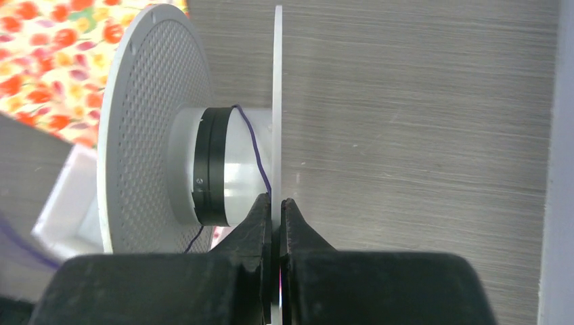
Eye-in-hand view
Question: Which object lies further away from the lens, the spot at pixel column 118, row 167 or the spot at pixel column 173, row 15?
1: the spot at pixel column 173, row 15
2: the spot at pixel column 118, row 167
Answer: 1

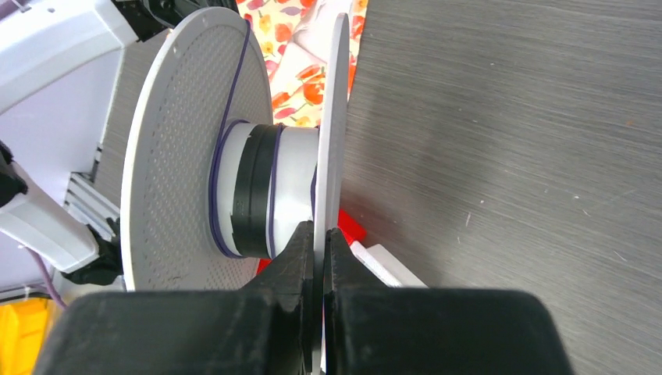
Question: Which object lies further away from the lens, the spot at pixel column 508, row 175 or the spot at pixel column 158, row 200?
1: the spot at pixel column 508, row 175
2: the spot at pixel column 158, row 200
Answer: 1

